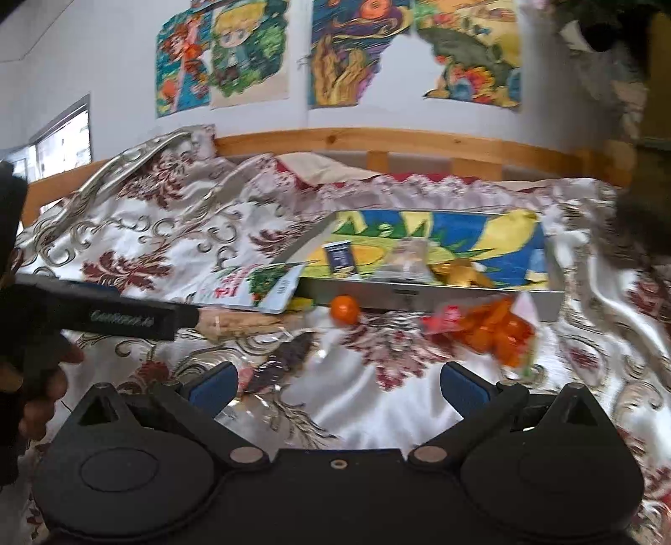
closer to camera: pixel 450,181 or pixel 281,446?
That's pixel 281,446.
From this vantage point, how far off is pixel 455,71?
Approximately 22.4 inches.
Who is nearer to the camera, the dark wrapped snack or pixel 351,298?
Should be the dark wrapped snack.
